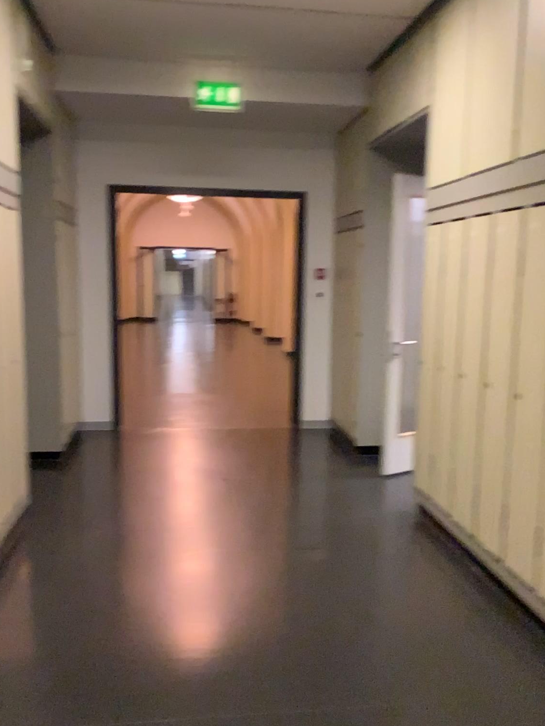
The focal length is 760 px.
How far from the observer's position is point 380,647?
299 centimetres

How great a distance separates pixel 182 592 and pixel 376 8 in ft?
10.7

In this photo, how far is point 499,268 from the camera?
3.49 metres

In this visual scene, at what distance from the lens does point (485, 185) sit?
140 inches

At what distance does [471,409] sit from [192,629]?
5.48 feet

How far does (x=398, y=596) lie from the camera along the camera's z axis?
3.47 meters

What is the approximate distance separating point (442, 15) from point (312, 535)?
118 inches

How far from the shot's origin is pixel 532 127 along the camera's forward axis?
3128 millimetres

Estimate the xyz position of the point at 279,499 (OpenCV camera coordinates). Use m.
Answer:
(0.05, 0.89, 4.96)

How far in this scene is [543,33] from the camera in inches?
123

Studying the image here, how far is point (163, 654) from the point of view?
2.90m

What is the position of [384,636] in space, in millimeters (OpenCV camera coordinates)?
(456, 1117, 3081)

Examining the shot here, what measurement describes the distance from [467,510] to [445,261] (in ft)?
4.17

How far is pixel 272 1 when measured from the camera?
4151 mm

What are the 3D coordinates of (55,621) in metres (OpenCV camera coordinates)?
(-0.90, 1.08, 3.15)

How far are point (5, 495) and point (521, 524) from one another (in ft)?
7.74

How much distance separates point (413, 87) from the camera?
460 centimetres
